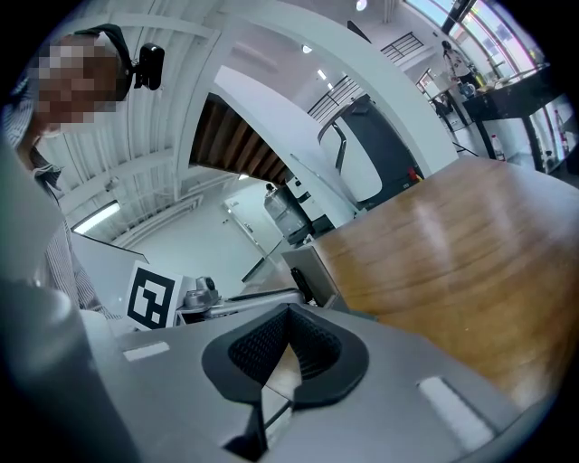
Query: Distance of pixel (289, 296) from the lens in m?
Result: In this image, the depth of pixel (289, 296) is roughly 0.14 m.
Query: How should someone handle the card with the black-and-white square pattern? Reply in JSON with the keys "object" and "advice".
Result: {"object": "card with a black-and-white square pattern", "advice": "Hold it by its edges, avoid bending it, and keep the printed pattern clean and uncovered."}
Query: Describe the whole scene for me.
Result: A tilted wide-angle view shows a gripper with dark fingers beside a wooden tabletop in a bright room with white walls and a ribbed white ceiling. A person with a blurred face, wearing something black on their head, is at the upper left, near a card with a black-and-white square pattern. Another person and a dark table are in the background near large windows.
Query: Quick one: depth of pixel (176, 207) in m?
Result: The depth at pixel (176, 207) is 2.41 m.
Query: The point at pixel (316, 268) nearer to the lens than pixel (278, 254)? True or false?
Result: True.
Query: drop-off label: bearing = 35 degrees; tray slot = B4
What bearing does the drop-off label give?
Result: 35 degrees
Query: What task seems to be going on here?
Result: Someone seems to be using or setting up a gripper beside a wooden table, but the exact task isn't clear.
